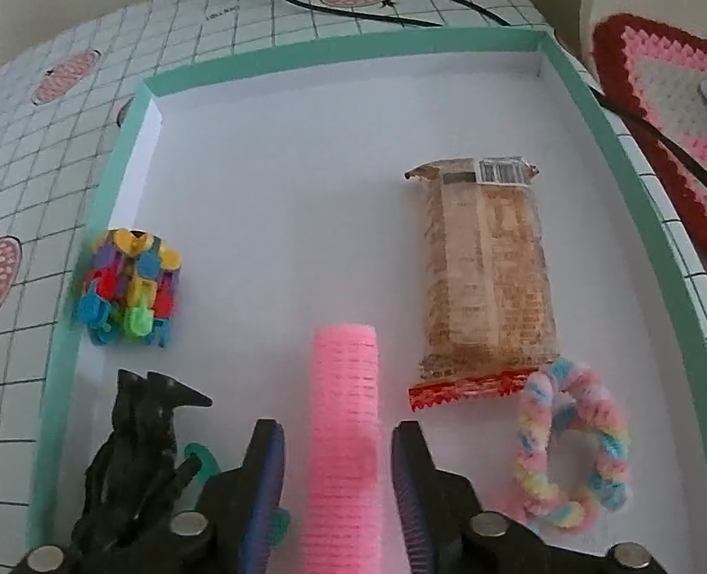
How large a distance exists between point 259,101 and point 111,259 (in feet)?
0.436

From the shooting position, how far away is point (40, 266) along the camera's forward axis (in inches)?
8.68

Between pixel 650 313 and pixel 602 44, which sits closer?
pixel 650 313

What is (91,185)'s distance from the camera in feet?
0.804

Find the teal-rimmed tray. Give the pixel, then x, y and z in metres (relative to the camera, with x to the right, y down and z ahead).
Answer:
[621,164], at (0.115, -0.052, 0.179)

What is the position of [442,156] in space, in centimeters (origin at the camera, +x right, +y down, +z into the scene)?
(4.1, -6.0, 21.5)

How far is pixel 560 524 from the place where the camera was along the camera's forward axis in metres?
0.122

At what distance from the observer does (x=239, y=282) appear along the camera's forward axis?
194 mm

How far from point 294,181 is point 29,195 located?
18.2 cm

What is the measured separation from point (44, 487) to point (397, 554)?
4.91 inches

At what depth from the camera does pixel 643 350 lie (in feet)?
0.520

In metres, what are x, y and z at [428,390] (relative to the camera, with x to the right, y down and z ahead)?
(0.024, 0.033, 0.150)

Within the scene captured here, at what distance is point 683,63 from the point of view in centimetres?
24.1

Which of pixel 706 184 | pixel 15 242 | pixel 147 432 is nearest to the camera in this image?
pixel 147 432

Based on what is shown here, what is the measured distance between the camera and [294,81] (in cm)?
25.1

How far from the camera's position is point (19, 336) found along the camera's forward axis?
0.200 meters

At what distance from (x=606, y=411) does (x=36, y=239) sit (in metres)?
0.284

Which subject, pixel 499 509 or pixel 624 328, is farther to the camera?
pixel 624 328
